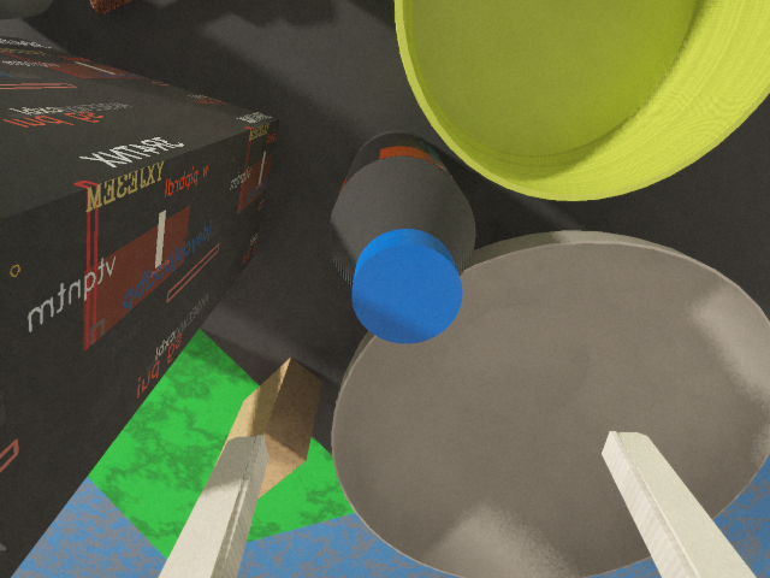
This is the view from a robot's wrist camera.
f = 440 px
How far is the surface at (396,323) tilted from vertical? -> 90°
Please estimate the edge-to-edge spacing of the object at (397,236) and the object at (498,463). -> 1.0 centimeters
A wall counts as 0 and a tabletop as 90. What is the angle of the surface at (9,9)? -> 6°
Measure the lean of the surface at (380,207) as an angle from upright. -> 24°
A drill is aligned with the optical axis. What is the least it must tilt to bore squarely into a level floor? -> 25°
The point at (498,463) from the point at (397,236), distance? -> 27.9 centimeters
